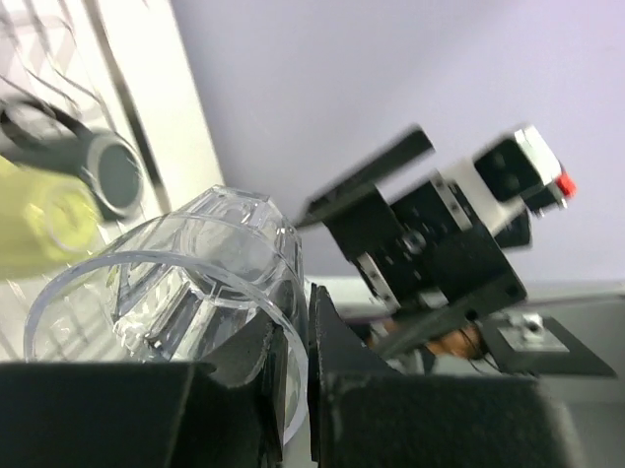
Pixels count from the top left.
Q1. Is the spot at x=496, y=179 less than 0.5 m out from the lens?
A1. yes

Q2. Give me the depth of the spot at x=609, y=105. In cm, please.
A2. Maybe 69.5 cm.

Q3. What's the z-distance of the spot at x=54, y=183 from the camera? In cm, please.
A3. Approximately 25.1 cm.

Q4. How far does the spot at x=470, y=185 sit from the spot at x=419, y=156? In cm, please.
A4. They're about 4.6 cm apart.

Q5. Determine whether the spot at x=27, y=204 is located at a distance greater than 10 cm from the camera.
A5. yes

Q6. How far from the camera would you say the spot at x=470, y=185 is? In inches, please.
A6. It's 11.2 in away.

